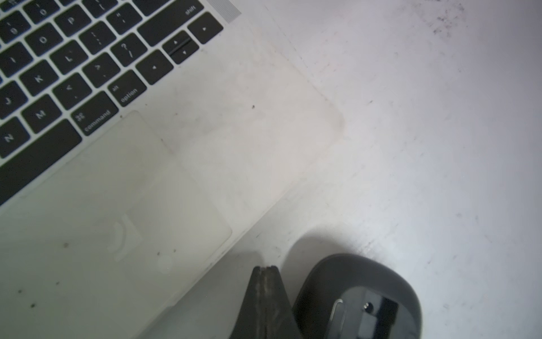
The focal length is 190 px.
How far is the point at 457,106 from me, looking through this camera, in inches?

Roughly 4.9 inches.

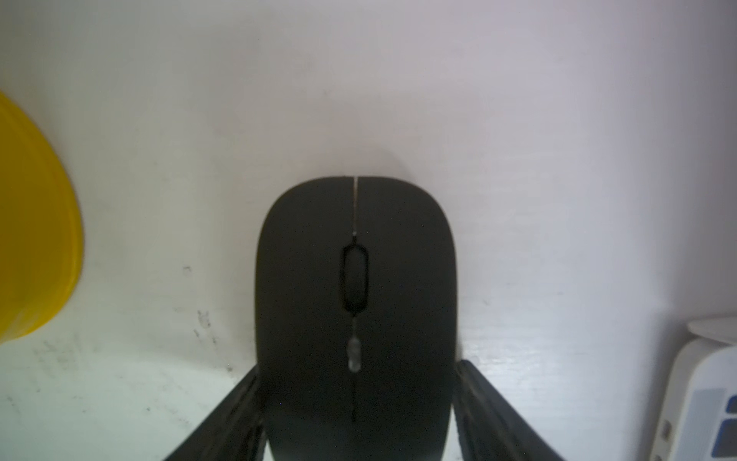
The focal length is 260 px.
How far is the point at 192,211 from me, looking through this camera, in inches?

Roughly 3.4 inches.

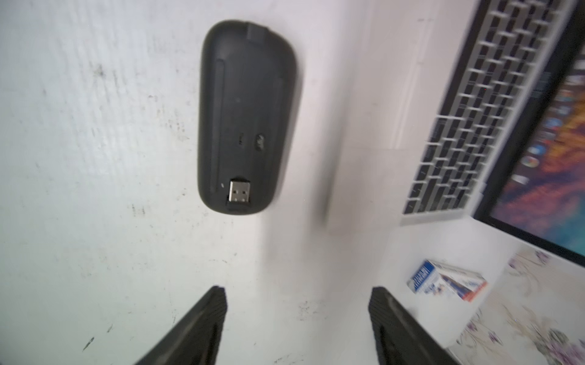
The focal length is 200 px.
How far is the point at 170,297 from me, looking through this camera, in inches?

Roughly 7.2 inches.

